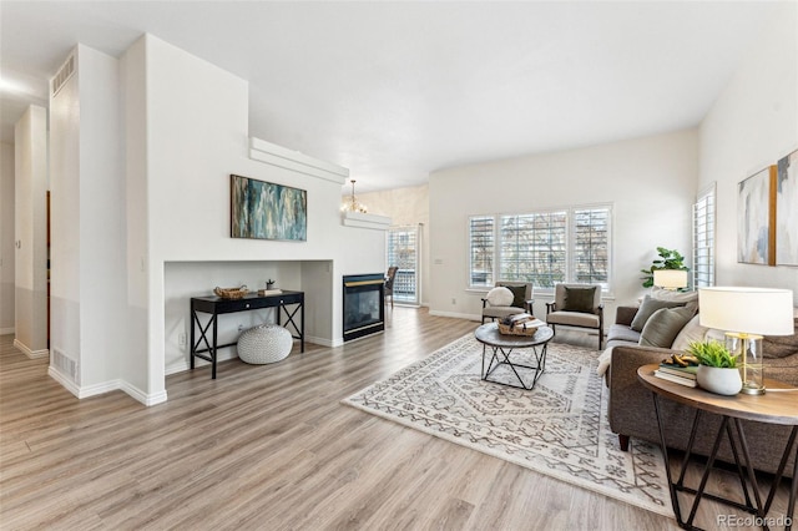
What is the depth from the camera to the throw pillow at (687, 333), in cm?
253.9
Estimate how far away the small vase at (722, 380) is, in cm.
165.9
